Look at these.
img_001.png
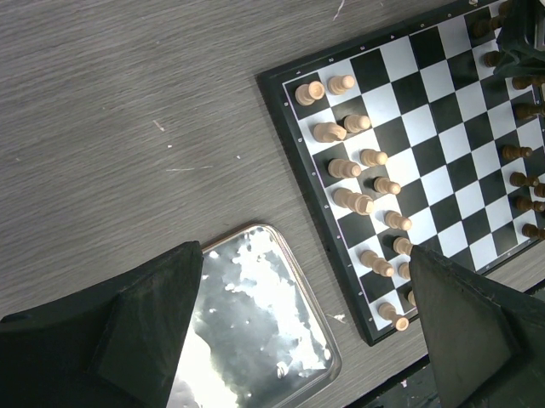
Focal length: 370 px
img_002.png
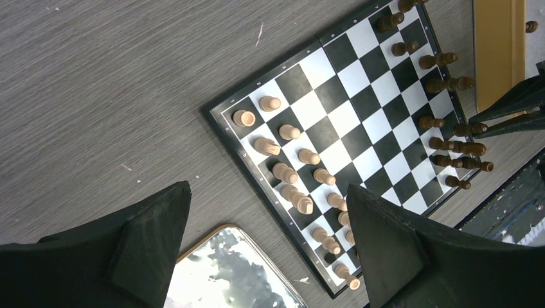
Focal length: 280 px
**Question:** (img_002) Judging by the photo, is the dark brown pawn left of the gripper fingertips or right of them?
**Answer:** Right

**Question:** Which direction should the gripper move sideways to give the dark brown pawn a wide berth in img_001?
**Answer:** Left

